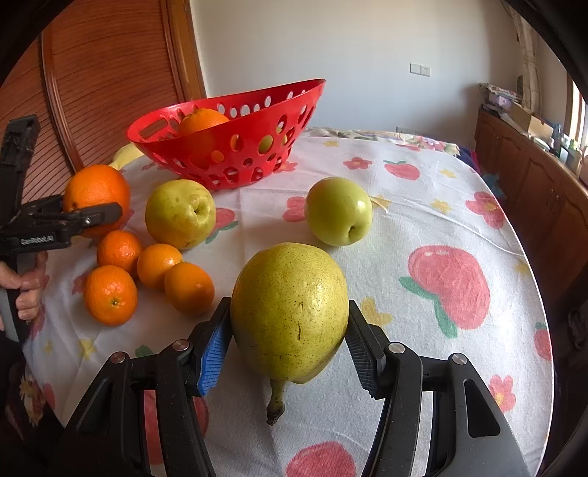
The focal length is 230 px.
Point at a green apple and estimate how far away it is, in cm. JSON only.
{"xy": [338, 211], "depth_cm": 14.4}
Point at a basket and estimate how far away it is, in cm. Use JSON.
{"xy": [235, 154], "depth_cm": 18.6}
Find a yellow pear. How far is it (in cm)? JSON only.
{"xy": [180, 212], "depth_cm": 14.8}
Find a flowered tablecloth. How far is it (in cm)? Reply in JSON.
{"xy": [423, 227], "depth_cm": 17.7}
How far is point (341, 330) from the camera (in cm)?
9.1
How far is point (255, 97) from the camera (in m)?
0.309
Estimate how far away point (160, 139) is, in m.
0.253
